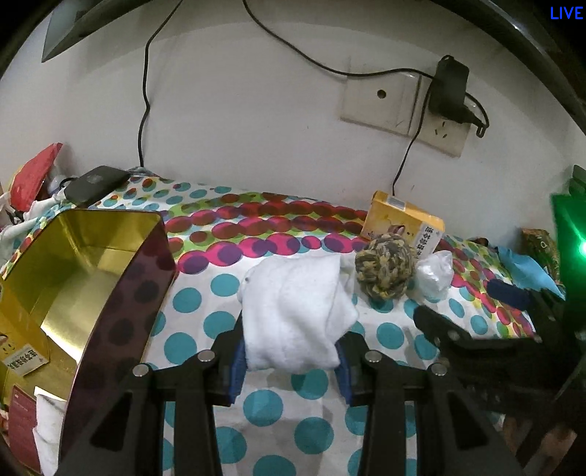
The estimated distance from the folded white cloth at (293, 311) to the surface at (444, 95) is 24cm.
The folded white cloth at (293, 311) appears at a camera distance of 9cm.
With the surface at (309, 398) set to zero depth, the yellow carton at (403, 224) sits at 9cm.
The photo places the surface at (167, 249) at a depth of 16cm.
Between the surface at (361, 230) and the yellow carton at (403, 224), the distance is 5cm.
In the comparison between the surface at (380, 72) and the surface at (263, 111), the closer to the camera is the surface at (380, 72).
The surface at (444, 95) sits 14cm from the camera.
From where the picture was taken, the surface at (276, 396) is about 12cm away.
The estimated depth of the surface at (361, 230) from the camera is 25cm.
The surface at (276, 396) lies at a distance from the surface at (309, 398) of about 2cm.
